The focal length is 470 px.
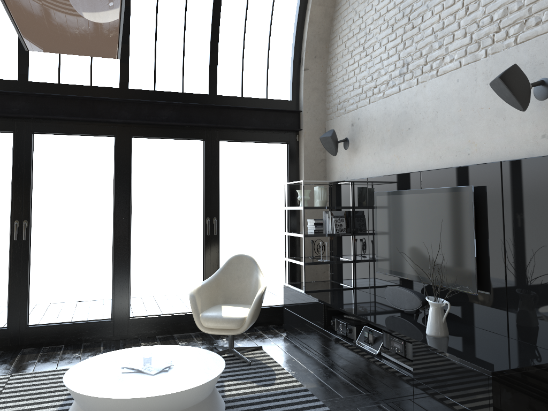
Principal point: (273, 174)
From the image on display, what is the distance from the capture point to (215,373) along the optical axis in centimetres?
319

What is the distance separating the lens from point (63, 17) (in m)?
0.52

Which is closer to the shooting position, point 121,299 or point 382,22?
point 382,22

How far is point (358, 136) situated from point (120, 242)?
287 centimetres

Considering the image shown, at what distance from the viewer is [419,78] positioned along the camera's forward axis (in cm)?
423

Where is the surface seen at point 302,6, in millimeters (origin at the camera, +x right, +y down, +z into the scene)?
(353, -2073, 5844)

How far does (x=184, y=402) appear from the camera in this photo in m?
2.96

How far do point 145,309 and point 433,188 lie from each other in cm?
465

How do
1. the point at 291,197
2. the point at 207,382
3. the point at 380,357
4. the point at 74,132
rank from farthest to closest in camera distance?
the point at 291,197, the point at 74,132, the point at 380,357, the point at 207,382

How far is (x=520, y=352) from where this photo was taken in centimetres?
280

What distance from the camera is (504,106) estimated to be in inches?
130

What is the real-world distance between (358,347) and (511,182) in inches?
68.8

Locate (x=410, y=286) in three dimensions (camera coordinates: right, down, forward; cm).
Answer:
(119, 98, 414)

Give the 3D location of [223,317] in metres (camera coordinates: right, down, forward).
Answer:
(-0.46, 1.30, 4.31)

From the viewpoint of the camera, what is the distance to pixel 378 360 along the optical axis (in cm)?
350

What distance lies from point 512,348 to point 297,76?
160 inches

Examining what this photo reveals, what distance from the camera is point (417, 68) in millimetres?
4251

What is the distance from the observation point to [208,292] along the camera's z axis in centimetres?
473

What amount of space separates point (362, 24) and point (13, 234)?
4.31m

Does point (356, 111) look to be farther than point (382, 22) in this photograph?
Yes

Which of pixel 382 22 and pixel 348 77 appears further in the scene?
pixel 348 77

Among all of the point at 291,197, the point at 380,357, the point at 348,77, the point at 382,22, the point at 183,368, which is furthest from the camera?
the point at 291,197

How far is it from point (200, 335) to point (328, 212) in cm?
199
